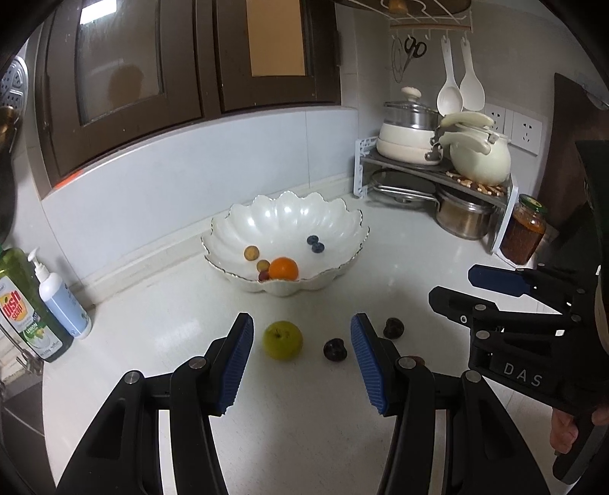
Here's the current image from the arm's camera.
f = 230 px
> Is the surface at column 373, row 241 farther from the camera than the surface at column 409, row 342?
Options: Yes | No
Yes
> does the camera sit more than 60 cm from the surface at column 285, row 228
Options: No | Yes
No
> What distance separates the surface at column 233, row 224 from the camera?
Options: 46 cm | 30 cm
46 cm
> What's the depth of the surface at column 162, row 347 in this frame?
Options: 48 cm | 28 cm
28 cm
